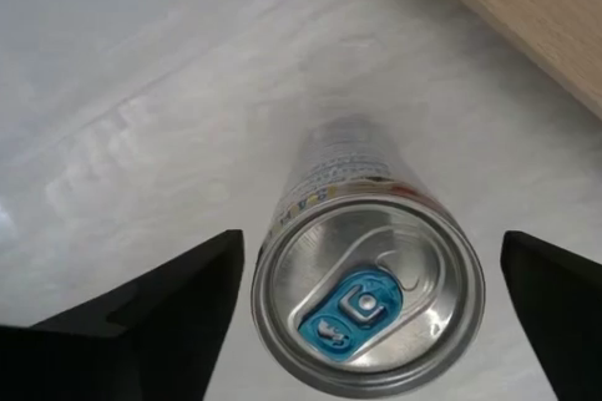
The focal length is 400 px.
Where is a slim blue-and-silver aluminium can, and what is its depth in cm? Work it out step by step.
Position in the image: (369, 284)
Opposite edges: (264, 344), (437, 203)
Size in the image = √((437 − 264)² + (344 − 203)²) = 223 px
Physical size ≈ 5.4 cm
Distance = focal length × physical size ÷ size in the image = 400 × 5.4 ÷ 223 = 9.7 cm
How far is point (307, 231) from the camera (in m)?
0.10
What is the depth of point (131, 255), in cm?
23.8
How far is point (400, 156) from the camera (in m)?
0.22
